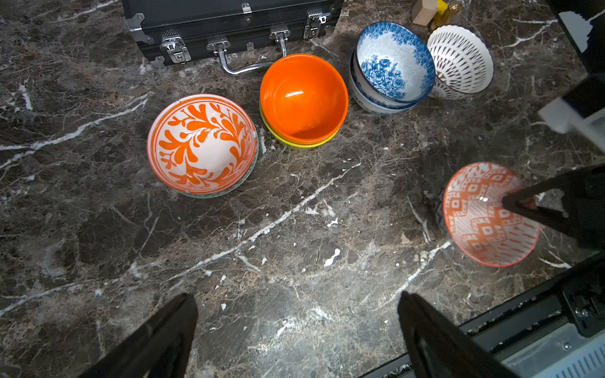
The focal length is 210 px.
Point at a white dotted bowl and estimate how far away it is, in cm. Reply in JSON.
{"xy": [461, 61], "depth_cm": 34.9}
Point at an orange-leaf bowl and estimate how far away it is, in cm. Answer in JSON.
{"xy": [200, 143], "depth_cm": 27.4}
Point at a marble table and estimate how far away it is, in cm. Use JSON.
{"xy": [98, 229], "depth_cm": 26.3}
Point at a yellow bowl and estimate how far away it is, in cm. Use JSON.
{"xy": [294, 145], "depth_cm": 26.3}
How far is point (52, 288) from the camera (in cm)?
24.5
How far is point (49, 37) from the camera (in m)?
0.31
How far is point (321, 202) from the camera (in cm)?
30.5
